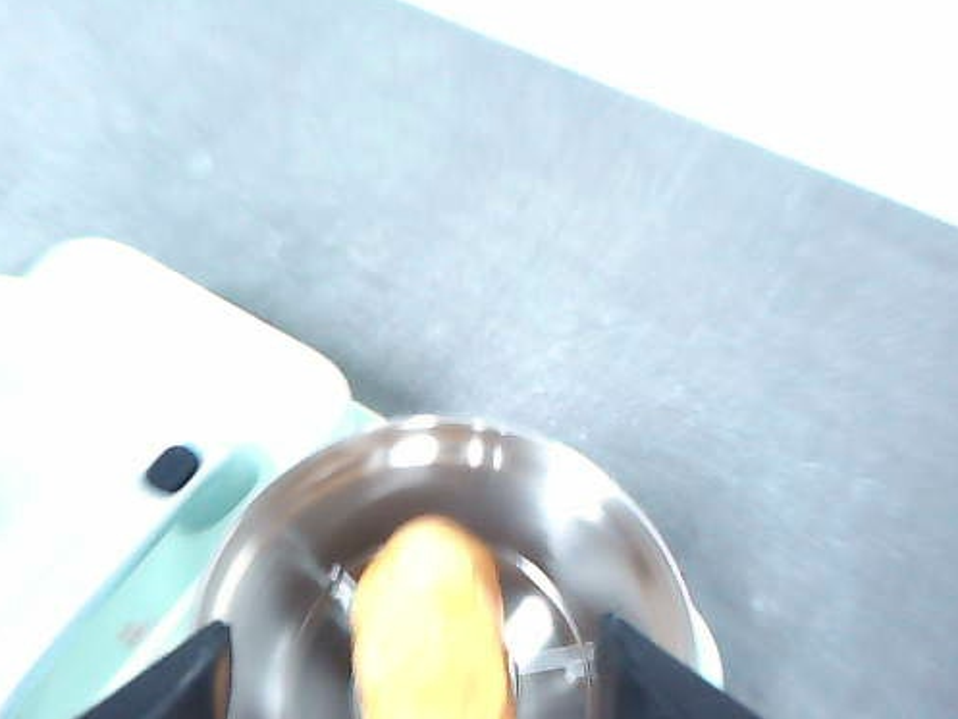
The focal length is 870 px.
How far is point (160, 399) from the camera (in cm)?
36.4
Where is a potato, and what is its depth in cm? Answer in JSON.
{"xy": [428, 662], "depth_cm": 26.3}
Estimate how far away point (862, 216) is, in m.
0.519
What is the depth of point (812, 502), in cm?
43.6
